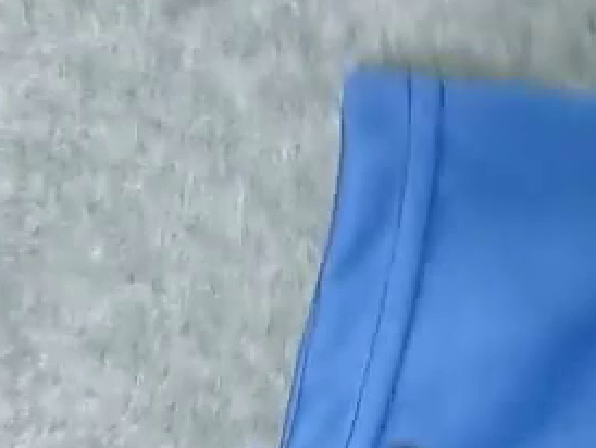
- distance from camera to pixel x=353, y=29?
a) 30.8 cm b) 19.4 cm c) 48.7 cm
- b
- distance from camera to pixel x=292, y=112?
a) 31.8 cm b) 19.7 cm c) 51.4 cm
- b
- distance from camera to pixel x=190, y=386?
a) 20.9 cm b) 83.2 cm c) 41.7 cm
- a
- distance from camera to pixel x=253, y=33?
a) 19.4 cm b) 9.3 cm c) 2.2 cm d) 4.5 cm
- a
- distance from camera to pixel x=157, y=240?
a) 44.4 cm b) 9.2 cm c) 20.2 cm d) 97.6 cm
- c
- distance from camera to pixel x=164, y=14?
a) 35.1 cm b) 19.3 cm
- b
